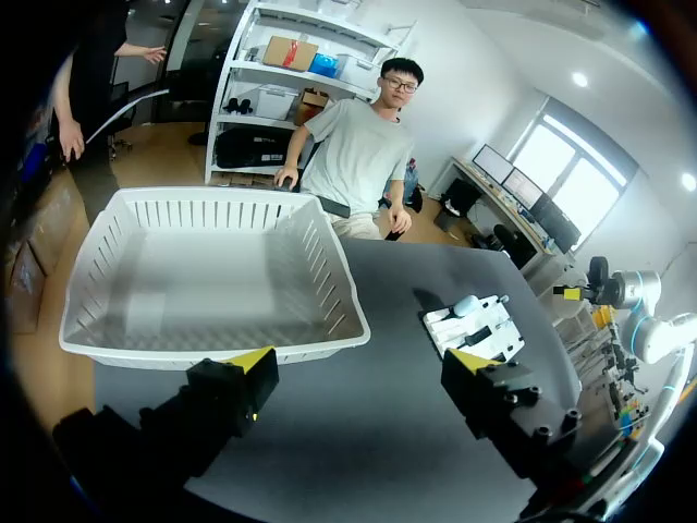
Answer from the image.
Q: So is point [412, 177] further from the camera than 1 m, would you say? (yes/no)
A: Yes
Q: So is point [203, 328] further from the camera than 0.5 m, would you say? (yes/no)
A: No
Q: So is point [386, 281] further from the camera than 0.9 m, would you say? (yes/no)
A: No
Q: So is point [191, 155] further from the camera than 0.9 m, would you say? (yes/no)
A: Yes
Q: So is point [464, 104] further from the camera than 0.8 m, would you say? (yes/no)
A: Yes
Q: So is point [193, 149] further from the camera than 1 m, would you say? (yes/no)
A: Yes
